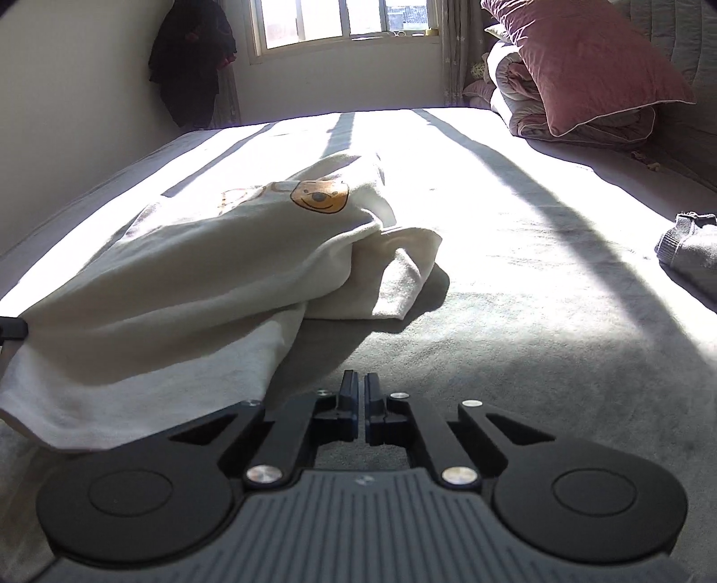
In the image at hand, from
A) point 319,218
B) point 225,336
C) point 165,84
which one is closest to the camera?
point 225,336

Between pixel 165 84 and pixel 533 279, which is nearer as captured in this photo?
pixel 533 279

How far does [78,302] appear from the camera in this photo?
0.172m

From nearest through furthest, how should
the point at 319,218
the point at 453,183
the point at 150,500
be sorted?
the point at 150,500
the point at 319,218
the point at 453,183

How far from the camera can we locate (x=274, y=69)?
2058mm

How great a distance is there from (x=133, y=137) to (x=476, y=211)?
2.295 m

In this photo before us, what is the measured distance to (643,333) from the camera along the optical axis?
0.612ft

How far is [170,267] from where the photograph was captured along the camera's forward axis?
20.9 centimetres

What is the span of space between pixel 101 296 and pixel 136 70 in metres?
2.488

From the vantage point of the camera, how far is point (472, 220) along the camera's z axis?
0.352 meters

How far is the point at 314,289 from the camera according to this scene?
0.227 meters

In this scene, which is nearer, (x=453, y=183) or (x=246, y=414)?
(x=246, y=414)

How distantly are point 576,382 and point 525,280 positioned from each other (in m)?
0.109

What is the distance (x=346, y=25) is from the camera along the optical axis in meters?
1.892

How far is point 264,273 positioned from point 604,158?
0.792 metres

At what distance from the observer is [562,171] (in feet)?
1.593

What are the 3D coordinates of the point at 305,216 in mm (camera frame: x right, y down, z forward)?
(-42, -61, 240)

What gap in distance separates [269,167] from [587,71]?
28.92 inches

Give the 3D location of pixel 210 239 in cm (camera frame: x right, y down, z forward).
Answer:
(-11.1, -4.3, 22.4)

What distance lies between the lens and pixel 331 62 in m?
2.014

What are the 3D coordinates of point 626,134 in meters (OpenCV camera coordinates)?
(0.734, -0.455, 0.621)

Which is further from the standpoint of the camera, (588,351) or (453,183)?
(453,183)

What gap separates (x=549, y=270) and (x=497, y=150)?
0.447 meters
